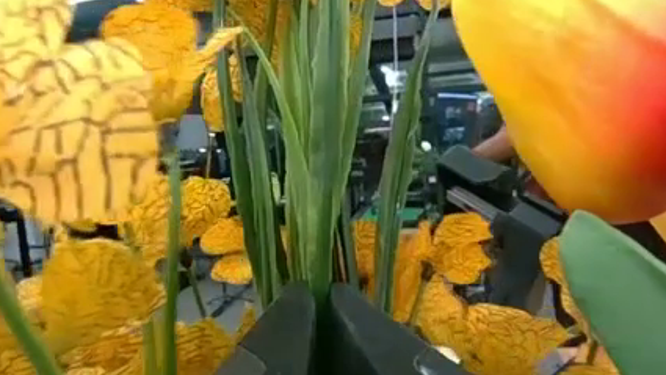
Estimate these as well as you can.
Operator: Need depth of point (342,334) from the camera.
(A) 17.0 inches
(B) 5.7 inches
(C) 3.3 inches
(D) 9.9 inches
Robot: (C) 3.3 inches
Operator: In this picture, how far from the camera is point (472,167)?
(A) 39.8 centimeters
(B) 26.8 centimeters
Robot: (B) 26.8 centimeters
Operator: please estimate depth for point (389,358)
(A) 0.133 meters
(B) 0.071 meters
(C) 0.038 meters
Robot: (B) 0.071 meters
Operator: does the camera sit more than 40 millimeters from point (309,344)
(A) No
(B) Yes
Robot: (B) Yes
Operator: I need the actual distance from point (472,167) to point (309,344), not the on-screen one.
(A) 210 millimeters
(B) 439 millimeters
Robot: (A) 210 millimeters
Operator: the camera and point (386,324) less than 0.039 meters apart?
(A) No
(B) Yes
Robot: (A) No
